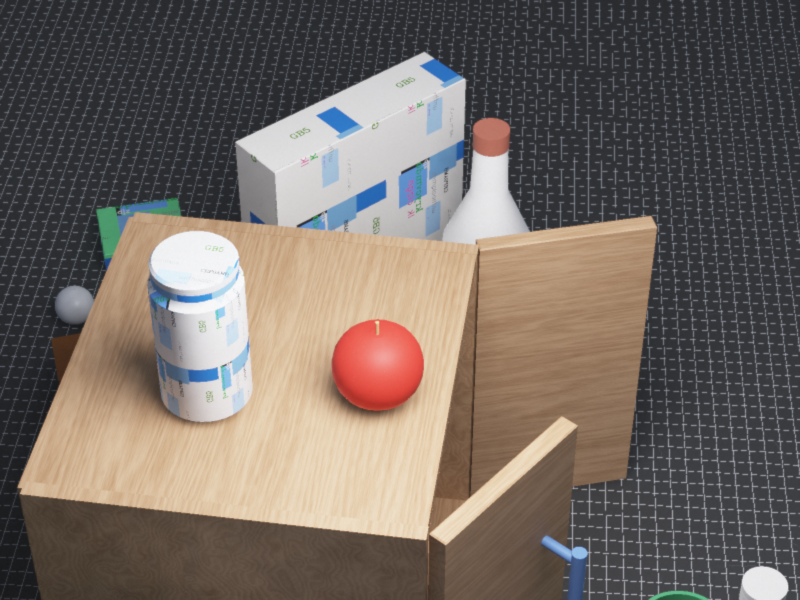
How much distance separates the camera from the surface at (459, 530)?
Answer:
Somewhere near 1.15 metres.
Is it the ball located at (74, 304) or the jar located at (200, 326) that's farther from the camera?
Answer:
The ball is more distant.
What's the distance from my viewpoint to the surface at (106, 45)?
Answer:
About 2.08 metres.
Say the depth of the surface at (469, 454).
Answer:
Close to 1.50 metres.
